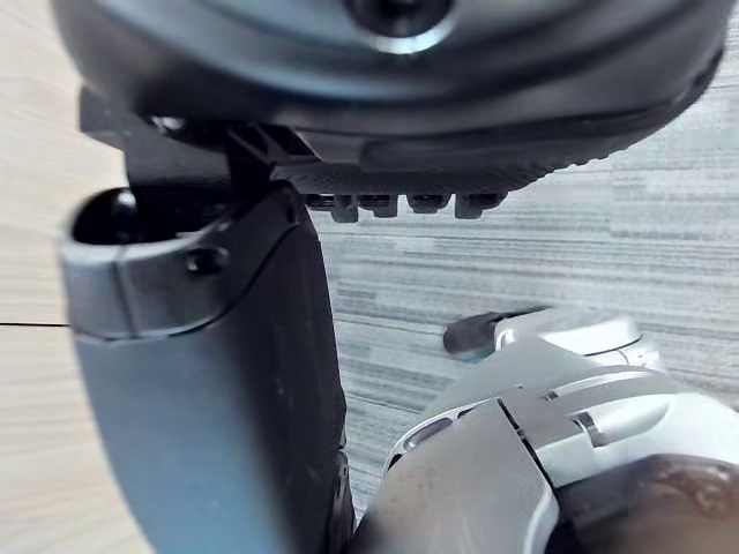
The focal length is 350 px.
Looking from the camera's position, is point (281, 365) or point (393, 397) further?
point (393, 397)

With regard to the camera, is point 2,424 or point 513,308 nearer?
point 2,424

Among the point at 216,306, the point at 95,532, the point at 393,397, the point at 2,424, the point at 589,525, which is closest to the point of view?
the point at 216,306

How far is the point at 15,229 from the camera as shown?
0.364 metres

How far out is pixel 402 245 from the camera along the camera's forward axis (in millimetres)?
685

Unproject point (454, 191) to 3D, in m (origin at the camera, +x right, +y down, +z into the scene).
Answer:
(0.020, -0.023, 0.088)

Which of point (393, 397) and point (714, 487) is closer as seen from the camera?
point (714, 487)

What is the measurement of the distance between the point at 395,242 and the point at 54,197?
50.2cm

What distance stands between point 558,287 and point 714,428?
502 millimetres

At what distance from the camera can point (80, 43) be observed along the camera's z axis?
1.51 inches

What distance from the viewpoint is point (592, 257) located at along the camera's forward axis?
0.538m

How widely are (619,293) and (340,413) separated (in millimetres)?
584

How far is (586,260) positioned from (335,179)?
57.3 centimetres

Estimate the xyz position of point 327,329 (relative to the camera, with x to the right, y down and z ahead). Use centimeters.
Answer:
(-0.9, 0.9, 6.4)

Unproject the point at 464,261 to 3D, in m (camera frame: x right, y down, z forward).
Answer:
(0.158, -0.038, 0.625)

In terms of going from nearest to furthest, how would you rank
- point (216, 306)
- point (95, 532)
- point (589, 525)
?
point (216, 306)
point (589, 525)
point (95, 532)

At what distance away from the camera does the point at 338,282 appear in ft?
2.434

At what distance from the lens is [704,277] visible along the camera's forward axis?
18.93 inches

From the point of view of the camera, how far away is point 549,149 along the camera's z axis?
2.53 inches

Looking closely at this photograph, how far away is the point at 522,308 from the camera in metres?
0.575

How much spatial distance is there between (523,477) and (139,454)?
78 millimetres

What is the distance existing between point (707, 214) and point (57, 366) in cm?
86.2

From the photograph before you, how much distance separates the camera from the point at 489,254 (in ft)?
1.993
